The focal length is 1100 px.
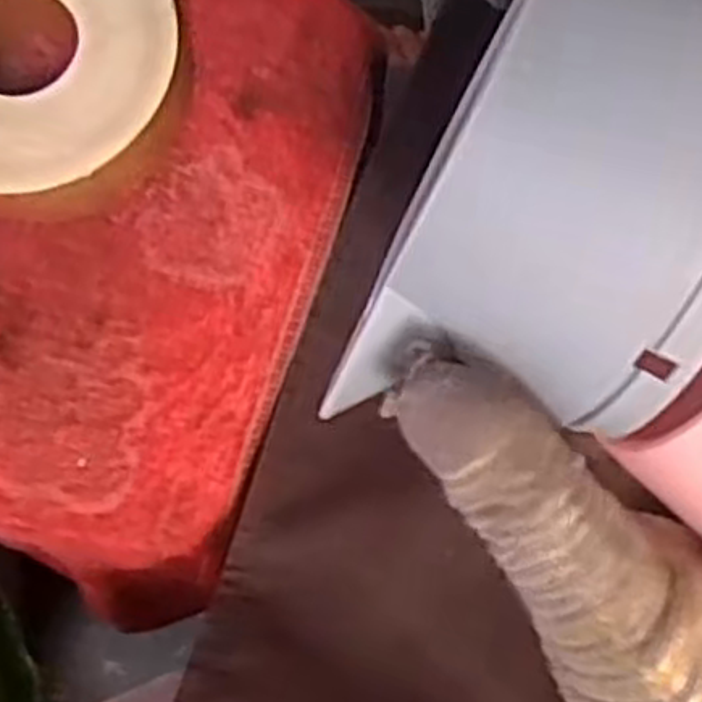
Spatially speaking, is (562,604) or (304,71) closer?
(562,604)

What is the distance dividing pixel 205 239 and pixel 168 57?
0.060 metres

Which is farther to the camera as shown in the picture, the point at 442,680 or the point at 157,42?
the point at 157,42

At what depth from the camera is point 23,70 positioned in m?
0.379

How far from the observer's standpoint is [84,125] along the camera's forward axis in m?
0.343

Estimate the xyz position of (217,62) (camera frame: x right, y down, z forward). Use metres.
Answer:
(-0.046, -0.099, 0.376)

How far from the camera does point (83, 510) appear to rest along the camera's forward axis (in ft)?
1.140

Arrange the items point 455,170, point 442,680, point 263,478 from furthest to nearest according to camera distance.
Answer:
point 263,478
point 442,680
point 455,170

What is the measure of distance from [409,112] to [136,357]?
0.393 ft

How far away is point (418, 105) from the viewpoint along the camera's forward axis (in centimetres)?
35.9

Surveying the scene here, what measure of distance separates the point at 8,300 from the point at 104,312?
0.032m

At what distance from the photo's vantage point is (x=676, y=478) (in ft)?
0.745

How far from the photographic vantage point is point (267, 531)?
0.332 m

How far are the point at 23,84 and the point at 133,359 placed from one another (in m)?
0.106

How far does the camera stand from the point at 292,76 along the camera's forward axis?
373mm

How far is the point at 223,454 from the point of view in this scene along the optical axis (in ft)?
1.143

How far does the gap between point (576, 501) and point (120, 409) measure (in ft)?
0.628

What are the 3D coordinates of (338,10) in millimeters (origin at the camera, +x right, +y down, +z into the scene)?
(-5, -118, 377)

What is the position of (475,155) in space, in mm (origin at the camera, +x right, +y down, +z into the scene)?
(23, -36, 201)

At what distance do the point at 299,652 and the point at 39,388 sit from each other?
0.412ft

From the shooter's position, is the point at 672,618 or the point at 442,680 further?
the point at 442,680

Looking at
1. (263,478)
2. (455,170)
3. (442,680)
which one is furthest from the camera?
(263,478)

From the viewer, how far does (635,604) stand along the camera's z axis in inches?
8.01
